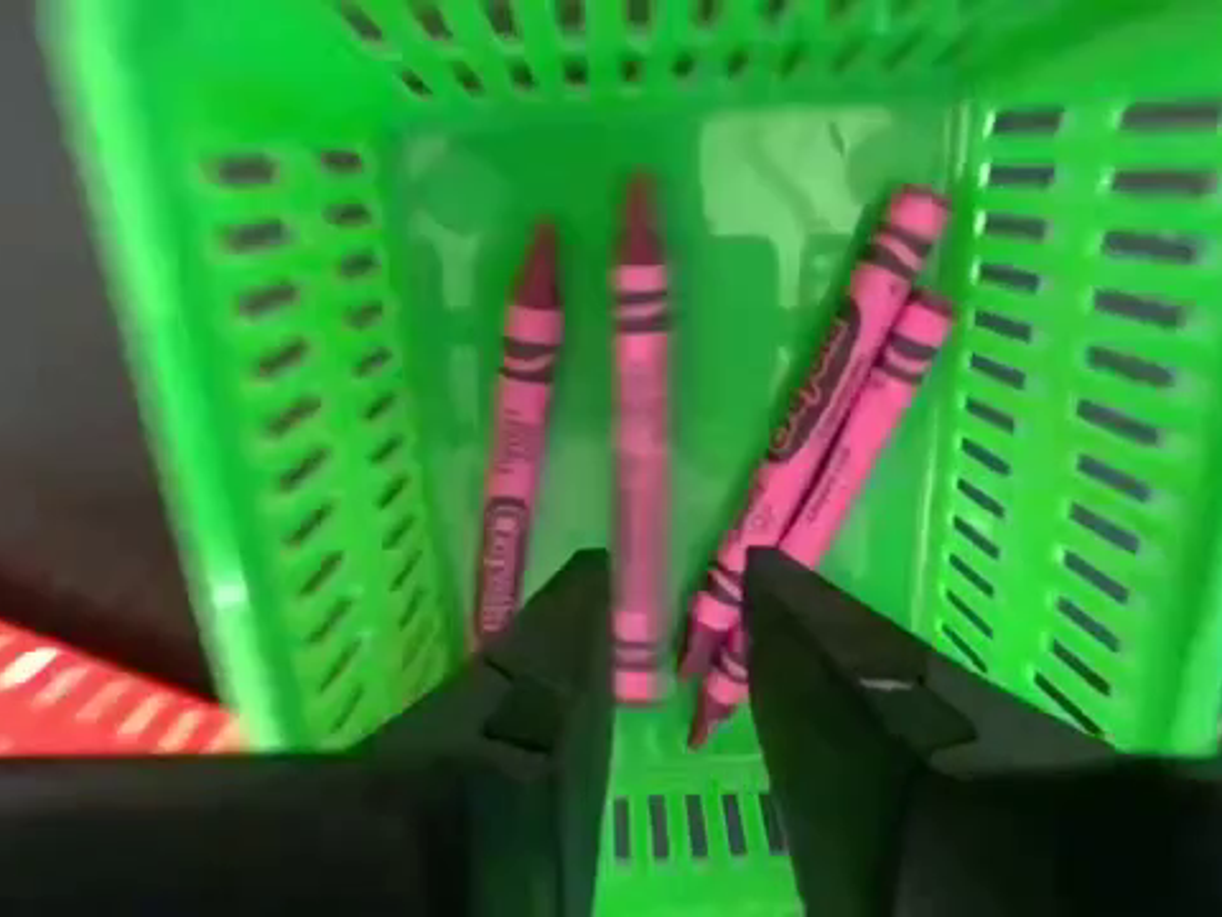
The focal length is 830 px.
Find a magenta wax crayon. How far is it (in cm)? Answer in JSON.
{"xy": [915, 225], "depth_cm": 12.1}
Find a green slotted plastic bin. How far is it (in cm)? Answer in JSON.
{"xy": [332, 143], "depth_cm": 10.7}
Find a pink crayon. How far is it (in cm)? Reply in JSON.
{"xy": [642, 276], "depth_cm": 12.0}
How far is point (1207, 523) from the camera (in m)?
0.089
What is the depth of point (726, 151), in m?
0.125
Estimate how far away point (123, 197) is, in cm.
7.2
